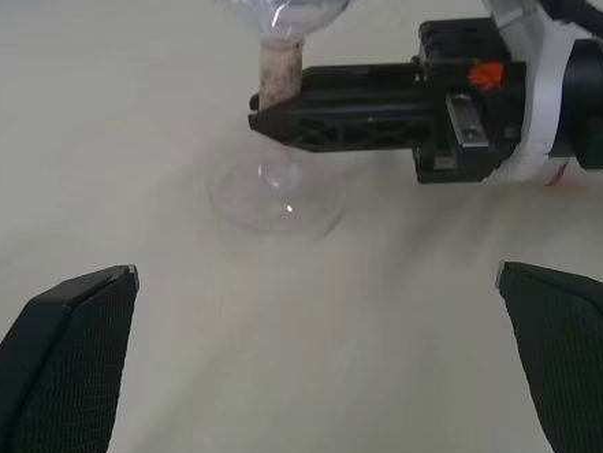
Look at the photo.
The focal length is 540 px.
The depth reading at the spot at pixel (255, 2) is 17.6 cm.
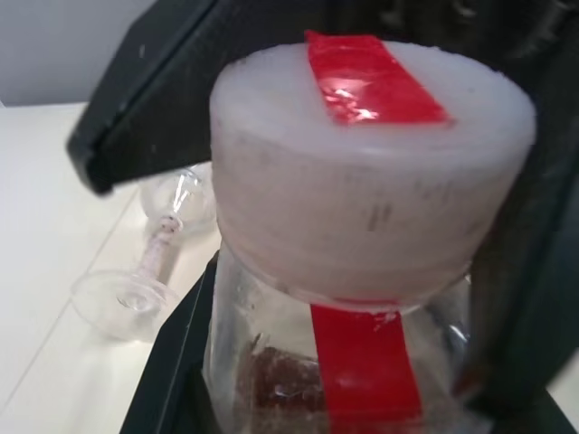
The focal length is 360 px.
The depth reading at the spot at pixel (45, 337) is 24.4 cm.
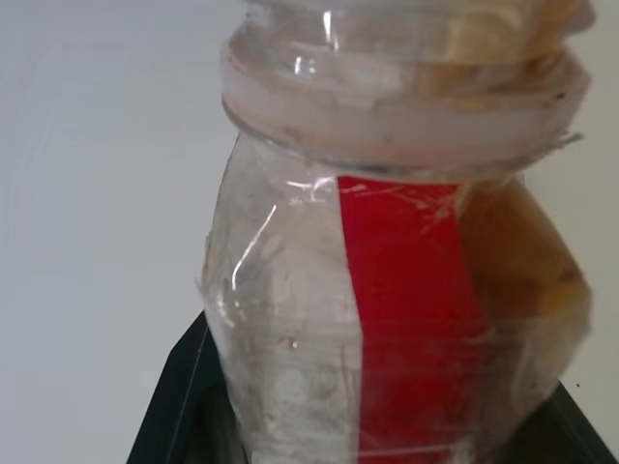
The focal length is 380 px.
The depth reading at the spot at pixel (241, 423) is 7.0 cm.
